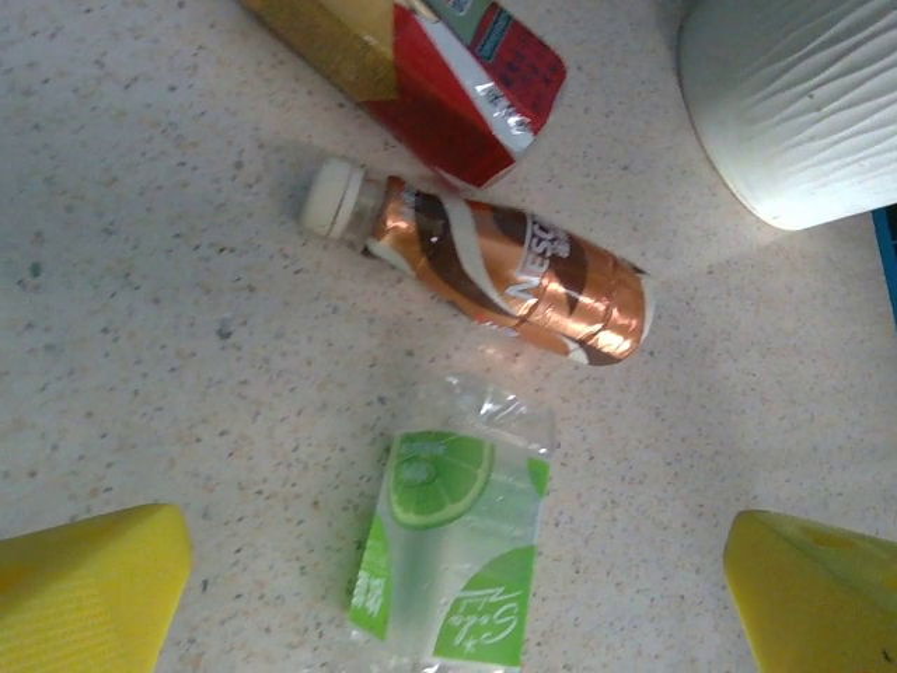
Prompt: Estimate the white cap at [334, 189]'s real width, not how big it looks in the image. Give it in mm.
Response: Close to 18 millimetres.

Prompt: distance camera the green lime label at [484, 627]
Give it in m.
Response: The green lime label at [484, 627] sits about 0.181 metres away.

